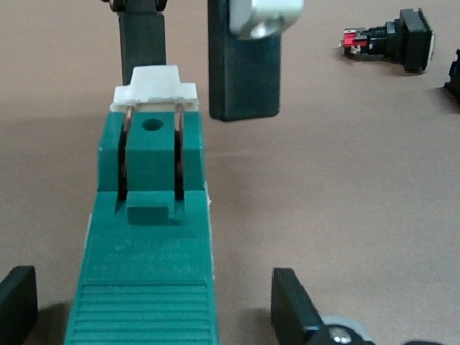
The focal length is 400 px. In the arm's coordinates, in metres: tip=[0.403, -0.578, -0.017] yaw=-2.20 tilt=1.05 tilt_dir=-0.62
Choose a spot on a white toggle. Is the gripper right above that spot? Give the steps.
White toggle: pixel (152, 86)
Going straight down, the gripper lands at: (154, 290)
Offset right in the picture ≈ 0.000 m
Offset up in the picture ≈ 0.067 m
Picture right, in the arm's axes = (cos(yaw), sin(yaw)) = (cos(-2.20), sin(-2.20)) = (-0.589, -0.808)
Picture up, in the arm's axes = (-sin(yaw), cos(yaw)) = (0.808, -0.589)
Move = offset right × picture right + offset up × picture up = 0.000 × (-0.589, -0.808) + 0.067 × (0.808, -0.589) = (0.054, -0.039) m
Target = tip + move = (0.403, -0.578) + (0.054, -0.039) = (0.457, -0.617) m
Distance to move = √(0.054² + (-0.039)²) = 0.067 m
Lined up (within 0.02 m)? 0.067 ≥ 0.02, so no
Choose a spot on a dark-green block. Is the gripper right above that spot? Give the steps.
Dark-green block: pixel (146, 280)
Going straight down, the gripper lands at: (154, 290)
Offset right in the picture ≈ 0.001 m
Offset up in the picture ≈ -0.022 m, ignoring height (the point only appears above the landing spot because of the viewpoint)
Picture right, in the arm's axes = (cos(yaw), sin(yaw)) = (cos(-2.20), sin(-2.20)) = (-0.589, -0.808)
Picture up, in the arm's axes = (-sin(yaw), cos(yaw)) = (0.808, -0.589)
Move = offset right × picture right + offset up × picture up = 0.001 × (-0.589, -0.808) + (-0.022) × (0.808, -0.589) = (-0.018, 0.012) m
Target = tip + move = (0.403, -0.578) + (-0.018, 0.012) = (0.385, -0.566) m
Distance to move = √((-0.018)² + 0.012²) = 0.022 m
Lined up (within 0.02 m)? 0.022 ≥ 0.02, so no
